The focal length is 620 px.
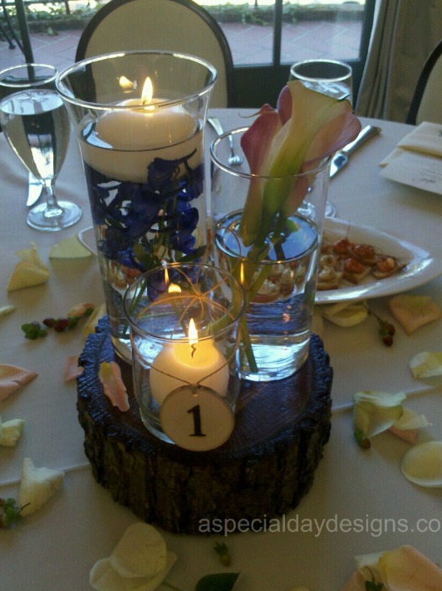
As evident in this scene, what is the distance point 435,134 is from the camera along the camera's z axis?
1.22 meters

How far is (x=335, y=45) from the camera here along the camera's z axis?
3.14 metres

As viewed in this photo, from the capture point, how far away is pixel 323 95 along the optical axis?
0.51 metres

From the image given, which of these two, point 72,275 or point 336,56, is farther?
point 336,56

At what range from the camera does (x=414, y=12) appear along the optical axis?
94.4 inches

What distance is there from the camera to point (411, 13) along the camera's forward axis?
94.3 inches

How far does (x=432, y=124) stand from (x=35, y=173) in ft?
2.55

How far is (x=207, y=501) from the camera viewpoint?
63 cm

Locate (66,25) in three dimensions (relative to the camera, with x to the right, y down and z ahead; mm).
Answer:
(-749, -1314, 3070)

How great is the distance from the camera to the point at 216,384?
603 mm

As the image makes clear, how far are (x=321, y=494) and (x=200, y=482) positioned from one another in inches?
5.5

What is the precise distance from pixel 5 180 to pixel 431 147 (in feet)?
2.66

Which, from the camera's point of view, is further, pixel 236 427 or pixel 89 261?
pixel 89 261

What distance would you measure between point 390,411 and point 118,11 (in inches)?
49.7

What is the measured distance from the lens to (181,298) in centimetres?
63

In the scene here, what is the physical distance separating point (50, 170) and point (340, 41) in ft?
8.17

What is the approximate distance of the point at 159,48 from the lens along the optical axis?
5.27 feet

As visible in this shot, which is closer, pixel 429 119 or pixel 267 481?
pixel 267 481

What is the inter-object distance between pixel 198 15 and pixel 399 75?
124 cm

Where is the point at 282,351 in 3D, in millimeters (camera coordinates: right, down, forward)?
(69, 63, 696)

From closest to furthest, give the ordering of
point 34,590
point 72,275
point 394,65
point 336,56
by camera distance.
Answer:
point 34,590 → point 72,275 → point 394,65 → point 336,56

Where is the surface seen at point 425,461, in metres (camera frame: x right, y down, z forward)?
(0.23, 0.18, 0.68)

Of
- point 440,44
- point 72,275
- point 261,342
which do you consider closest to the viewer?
point 261,342
